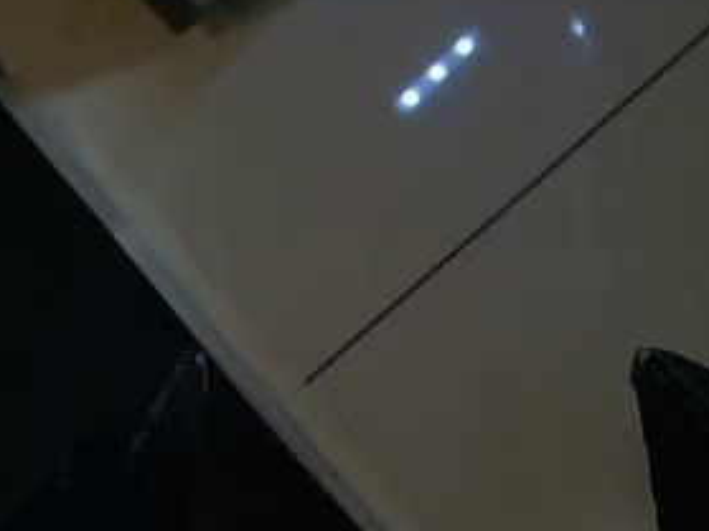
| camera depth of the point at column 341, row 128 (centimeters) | 72.6 |
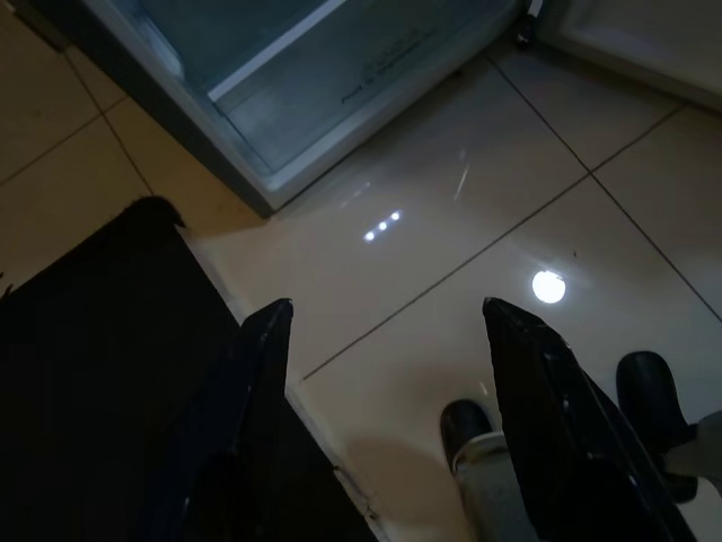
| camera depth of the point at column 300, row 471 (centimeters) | 68.0 |
